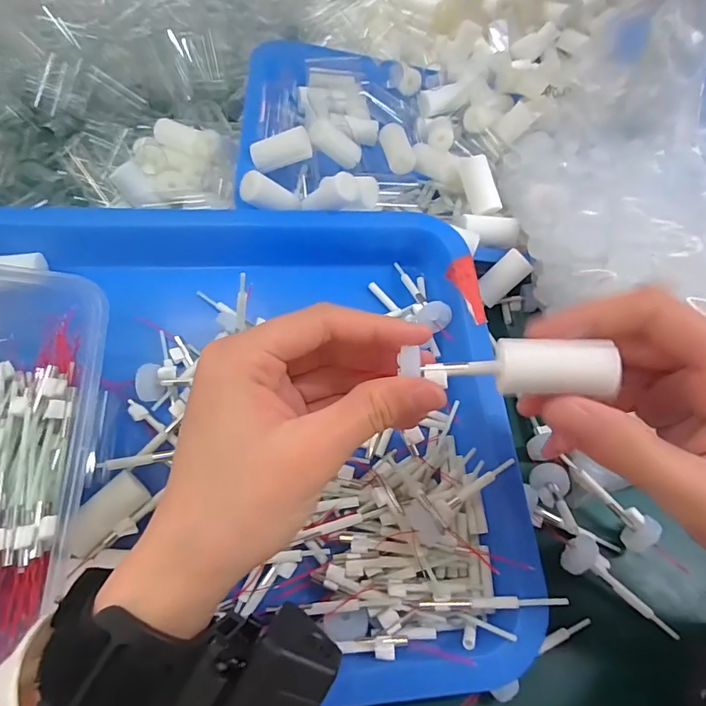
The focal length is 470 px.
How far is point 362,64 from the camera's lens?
402 millimetres

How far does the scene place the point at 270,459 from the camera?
0.152 meters

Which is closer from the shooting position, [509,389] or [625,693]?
[509,389]

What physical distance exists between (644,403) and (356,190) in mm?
204

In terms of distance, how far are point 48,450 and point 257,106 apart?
27.8 cm

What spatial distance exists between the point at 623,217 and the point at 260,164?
0.780 feet

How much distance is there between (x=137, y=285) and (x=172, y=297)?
2.2 cm

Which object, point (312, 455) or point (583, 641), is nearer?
point (312, 455)

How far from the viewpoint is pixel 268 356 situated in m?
0.166

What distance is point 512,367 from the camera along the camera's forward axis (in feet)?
0.558

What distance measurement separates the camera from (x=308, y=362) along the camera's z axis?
19.9cm

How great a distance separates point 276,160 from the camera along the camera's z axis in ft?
1.081

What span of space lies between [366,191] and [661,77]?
0.217 metres

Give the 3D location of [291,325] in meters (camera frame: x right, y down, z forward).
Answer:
(-0.022, -0.010, 0.171)

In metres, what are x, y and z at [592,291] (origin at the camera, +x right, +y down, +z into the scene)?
(0.142, -0.036, 0.277)

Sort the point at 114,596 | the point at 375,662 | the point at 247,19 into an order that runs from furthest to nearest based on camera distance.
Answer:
the point at 247,19 > the point at 375,662 > the point at 114,596

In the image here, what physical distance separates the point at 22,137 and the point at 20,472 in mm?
350

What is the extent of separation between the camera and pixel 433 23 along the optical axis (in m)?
0.512

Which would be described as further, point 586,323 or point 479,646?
point 479,646

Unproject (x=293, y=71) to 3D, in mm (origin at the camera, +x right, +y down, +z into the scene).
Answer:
(-51, -241, 401)

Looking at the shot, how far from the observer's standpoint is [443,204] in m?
0.378

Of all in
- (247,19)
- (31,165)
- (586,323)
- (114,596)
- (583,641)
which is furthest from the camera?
(247,19)

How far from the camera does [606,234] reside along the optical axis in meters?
0.282
